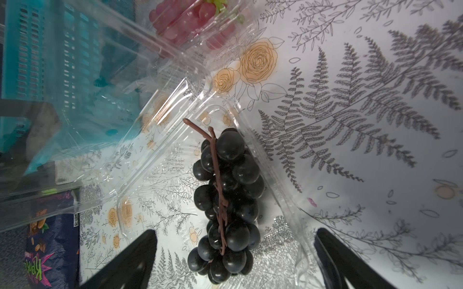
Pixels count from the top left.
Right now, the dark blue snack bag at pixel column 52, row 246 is 44.9 cm from the gripper tips.
